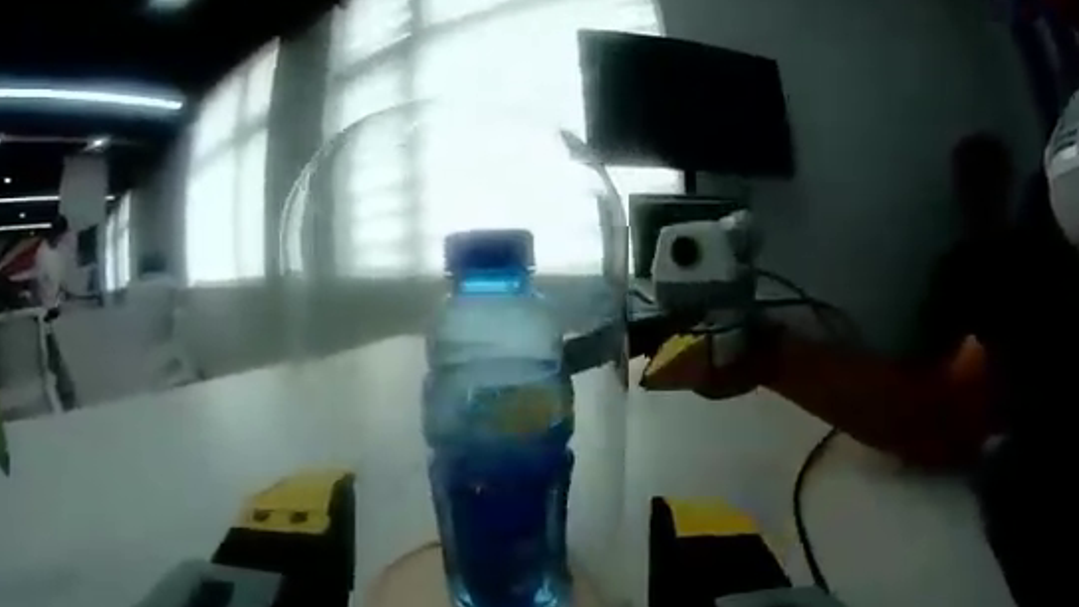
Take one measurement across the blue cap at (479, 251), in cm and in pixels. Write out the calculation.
Actual span ≈ 3.6 cm
Edge pixels: (444, 253), (531, 249)
Span in the image = √((531 − 444)² + (253 − 249)²) = 87 px
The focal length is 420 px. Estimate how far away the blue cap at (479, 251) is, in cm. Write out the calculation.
Depth = focal length × actual span ÷ span in the image = 420 × 3.6 ÷ 87 = 17.4 cm
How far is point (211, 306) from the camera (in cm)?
276.9
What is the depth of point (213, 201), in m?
2.656
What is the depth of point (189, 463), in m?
0.356
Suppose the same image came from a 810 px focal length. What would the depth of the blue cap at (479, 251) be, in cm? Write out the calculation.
Depth = focal length × actual span ÷ span in the image = 810 × 3.6 ÷ 87 = 33.5 cm
